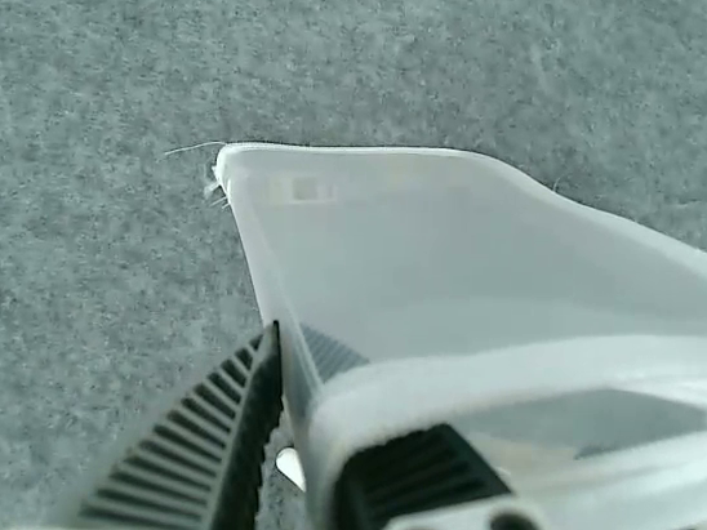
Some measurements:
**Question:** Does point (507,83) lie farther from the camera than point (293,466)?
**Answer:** yes

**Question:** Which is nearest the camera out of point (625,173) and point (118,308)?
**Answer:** point (118,308)

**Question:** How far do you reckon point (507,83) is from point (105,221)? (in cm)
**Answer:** 21.6

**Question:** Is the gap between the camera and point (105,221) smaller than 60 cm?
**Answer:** yes

